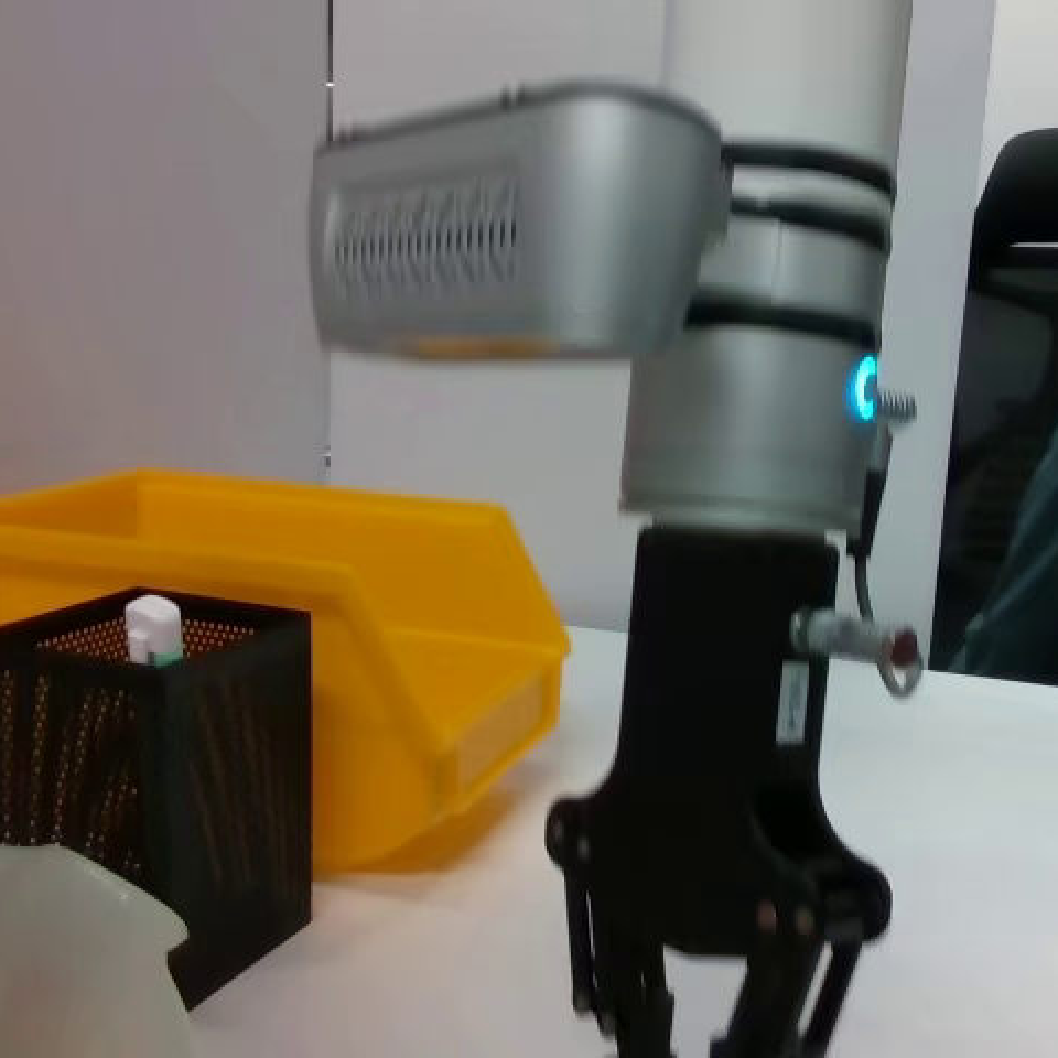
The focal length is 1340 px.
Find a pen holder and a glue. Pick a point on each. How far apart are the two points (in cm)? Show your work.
Pen holder: at (150, 794), depth ≈ 38.6 cm
Glue: at (153, 629), depth ≈ 37.9 cm
Offset across the image ≈ 4.8 cm
Depth offset = 38.6 − 37.9 = 0.7 cm
Total distance = √(offset across the image² + depth offset²) = √(4.8² + 0.7²) = 4.9 cm
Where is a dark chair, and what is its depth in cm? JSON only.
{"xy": [1032, 353], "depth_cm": 231.9}
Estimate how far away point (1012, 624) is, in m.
1.731
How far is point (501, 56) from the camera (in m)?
0.810
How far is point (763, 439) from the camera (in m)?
0.288
